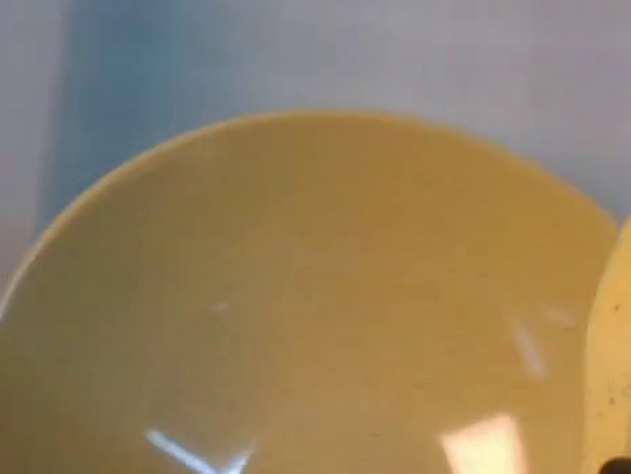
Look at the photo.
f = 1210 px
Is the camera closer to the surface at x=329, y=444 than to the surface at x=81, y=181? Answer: Yes
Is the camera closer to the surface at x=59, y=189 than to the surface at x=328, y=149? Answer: No
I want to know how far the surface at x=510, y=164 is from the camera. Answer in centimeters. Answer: Around 37.7cm
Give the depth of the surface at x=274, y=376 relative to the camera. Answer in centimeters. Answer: Around 41.0cm
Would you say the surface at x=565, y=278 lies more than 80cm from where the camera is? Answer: No
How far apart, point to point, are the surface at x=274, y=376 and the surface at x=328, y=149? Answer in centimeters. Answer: Around 8.3cm
